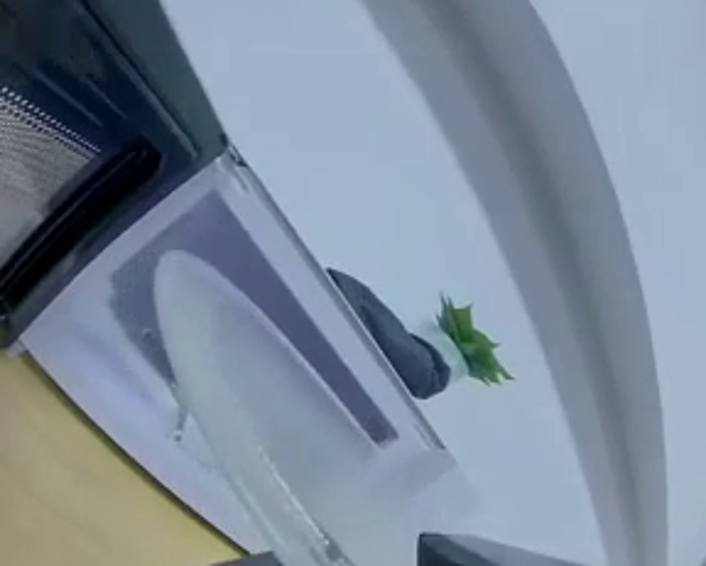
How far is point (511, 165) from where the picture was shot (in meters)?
0.673

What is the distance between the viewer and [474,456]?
27.68 inches

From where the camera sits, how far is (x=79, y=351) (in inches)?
10.97

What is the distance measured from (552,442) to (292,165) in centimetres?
81.3

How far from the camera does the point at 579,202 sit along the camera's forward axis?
0.628m

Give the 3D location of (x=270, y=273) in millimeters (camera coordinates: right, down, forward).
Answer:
(-65, -9, 295)

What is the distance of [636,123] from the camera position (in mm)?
554

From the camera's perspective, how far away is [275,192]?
22.88 inches

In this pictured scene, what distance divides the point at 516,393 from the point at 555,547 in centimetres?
58.8

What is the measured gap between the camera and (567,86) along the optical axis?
52.4 centimetres

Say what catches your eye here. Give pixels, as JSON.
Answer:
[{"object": "plate", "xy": [251, 398]}]

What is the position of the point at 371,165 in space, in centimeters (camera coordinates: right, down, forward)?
(2.9, -19.4, 61.3)

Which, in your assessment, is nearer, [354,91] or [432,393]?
[432,393]

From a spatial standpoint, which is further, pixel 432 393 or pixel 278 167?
pixel 278 167

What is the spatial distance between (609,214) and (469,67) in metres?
0.360

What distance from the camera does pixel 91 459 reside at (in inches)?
9.94

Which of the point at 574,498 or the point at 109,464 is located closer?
the point at 109,464

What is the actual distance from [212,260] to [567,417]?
0.846m
